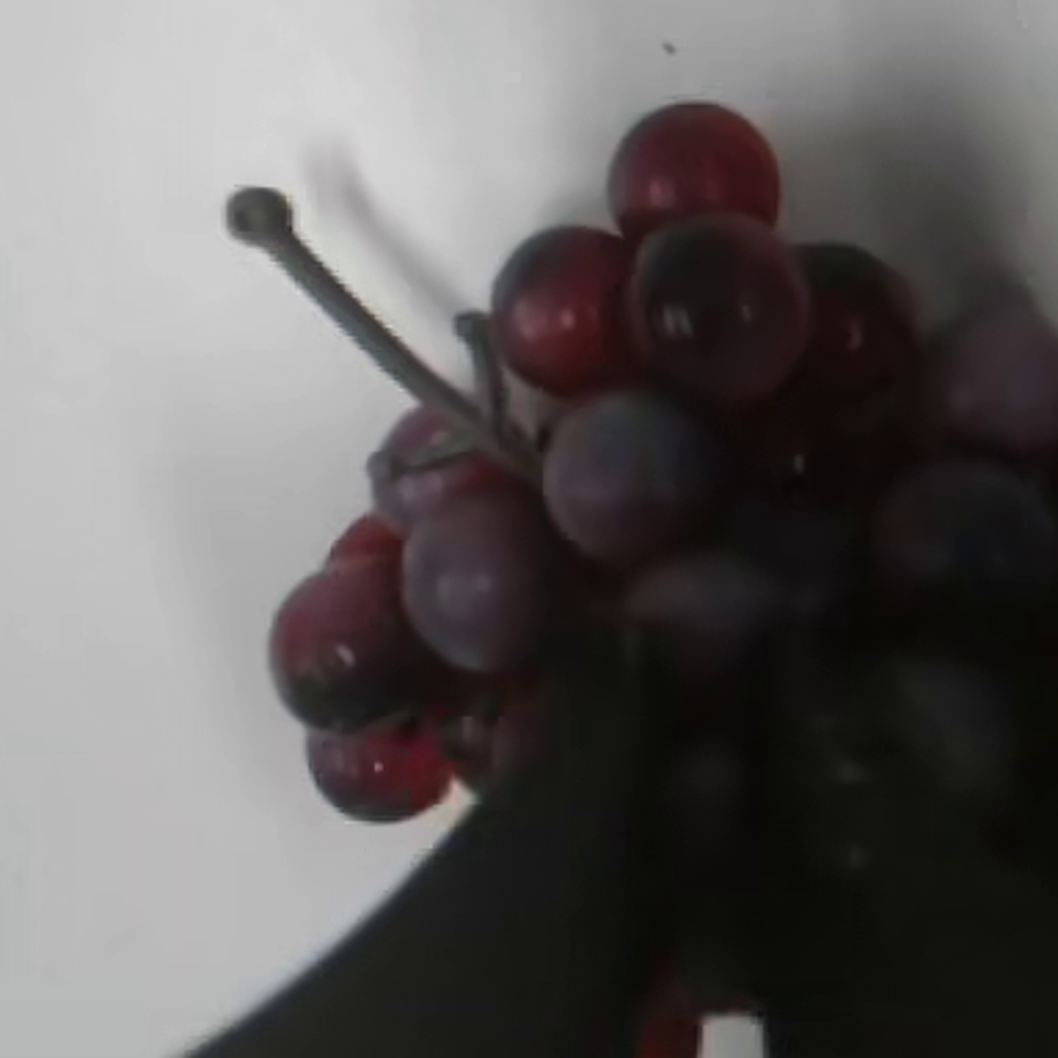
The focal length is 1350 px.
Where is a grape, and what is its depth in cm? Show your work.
Location: (731, 381)
Opposite edges: (719, 216), (719, 406)
Size in pixels = 406 − 216 = 190 px
Actual size ≈ 1.7 cm
Distance = focal length × actual size / size in pixels = 1350 × 1.7 / 190 = 12.1 cm
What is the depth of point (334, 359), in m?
0.147
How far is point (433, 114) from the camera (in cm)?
13.9
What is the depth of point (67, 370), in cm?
14.6
